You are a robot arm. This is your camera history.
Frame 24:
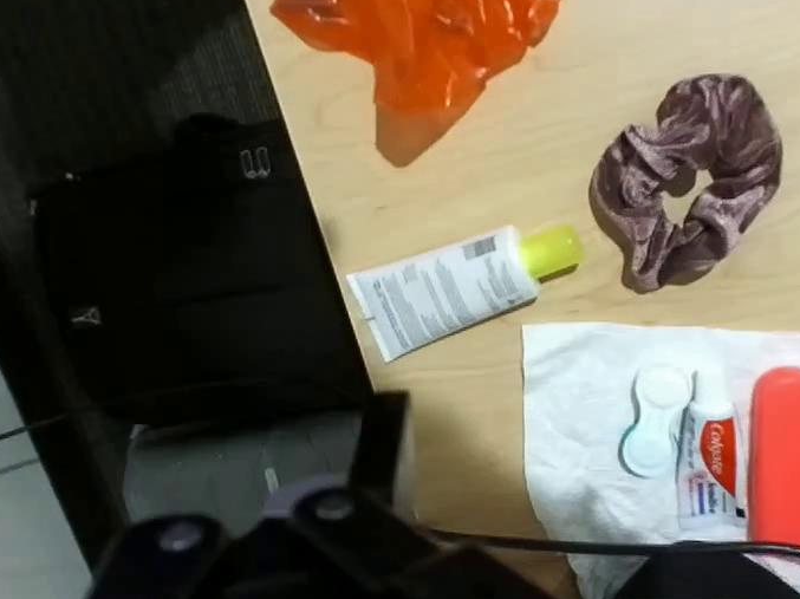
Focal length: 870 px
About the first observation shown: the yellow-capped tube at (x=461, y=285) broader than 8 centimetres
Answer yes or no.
no

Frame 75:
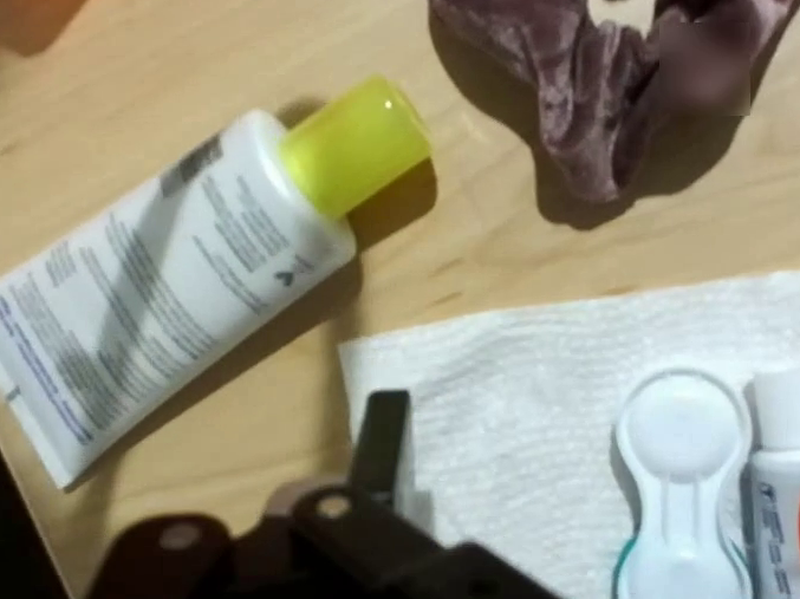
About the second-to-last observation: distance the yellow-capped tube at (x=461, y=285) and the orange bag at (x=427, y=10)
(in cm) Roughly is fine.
13

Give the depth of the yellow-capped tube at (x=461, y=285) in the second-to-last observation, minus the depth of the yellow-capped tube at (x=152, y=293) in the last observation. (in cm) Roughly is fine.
26

